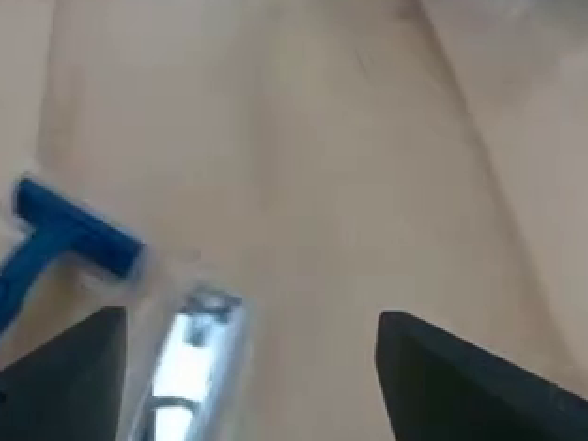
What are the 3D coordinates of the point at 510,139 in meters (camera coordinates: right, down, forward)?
(0.068, -0.026, 0.206)

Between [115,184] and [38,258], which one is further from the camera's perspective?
[115,184]

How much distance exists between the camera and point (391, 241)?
175 mm

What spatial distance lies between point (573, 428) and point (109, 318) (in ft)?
0.217

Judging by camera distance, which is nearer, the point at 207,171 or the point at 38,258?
the point at 38,258

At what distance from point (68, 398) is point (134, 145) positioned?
11.9cm

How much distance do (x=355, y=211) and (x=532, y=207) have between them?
2.11 inches

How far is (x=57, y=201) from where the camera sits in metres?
0.151

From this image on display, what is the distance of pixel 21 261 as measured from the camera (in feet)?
0.457

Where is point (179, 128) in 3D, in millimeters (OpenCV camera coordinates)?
(-36, -28, 186)

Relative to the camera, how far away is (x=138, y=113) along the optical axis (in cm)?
18.7

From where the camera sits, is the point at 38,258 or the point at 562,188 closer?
the point at 38,258

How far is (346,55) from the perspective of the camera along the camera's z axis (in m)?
0.218

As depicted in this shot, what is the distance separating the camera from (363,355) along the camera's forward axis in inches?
6.05

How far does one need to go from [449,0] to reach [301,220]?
4.87 inches

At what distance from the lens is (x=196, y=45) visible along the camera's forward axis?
0.209 meters

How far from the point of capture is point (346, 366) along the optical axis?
0.151 metres
